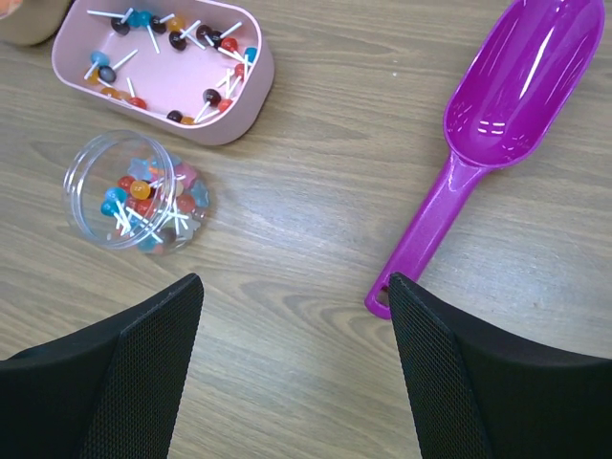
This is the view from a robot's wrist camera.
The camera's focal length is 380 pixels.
Operator: distance camera the point at x=551, y=333
Give it in mm.
Robot: Approximately 235 millimetres.
Operator: what is distance of the magenta scoop located at x=508, y=95 to the camera
Give it in mm.
Robot: Approximately 233 millimetres.
Operator: How far from the camera would you say the pink tray located at x=251, y=100 is? Give it in mm.
Robot: Approximately 284 millimetres.
Operator: Depth to the point at x=6, y=293, please. Give it in mm.
Robot: Approximately 340 millimetres.
Operator: depth of the point at x=349, y=191
Give it in mm.
Robot: Approximately 281 millimetres.
Operator: What distance is there between the pink tray located at x=251, y=100 and the magenta scoop located at x=508, y=95? Give it in mm.
Robot: Approximately 176 millimetres.
Operator: I'm wondering how far the point at x=108, y=338 is from the point at x=349, y=191. Give it in mm.
Robot: Approximately 217 millimetres.
Operator: Say how far the point at x=308, y=252 is from the point at x=551, y=333. Give it in mm.
Robot: Approximately 167 millimetres.
